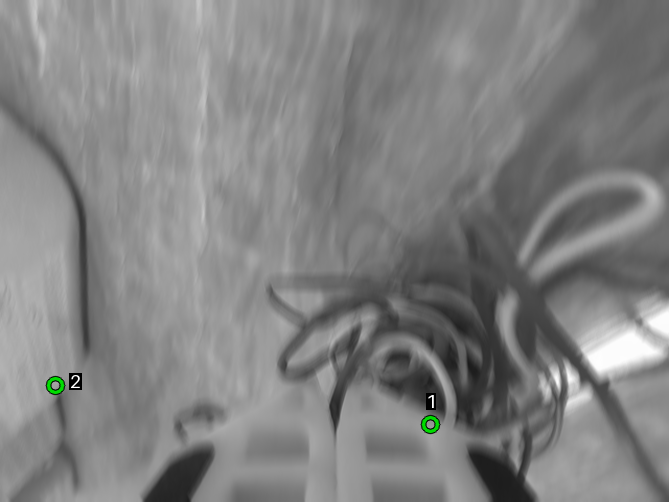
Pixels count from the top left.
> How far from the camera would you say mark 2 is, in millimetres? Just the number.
262
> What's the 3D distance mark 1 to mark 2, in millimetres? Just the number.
283
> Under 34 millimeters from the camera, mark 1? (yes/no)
No
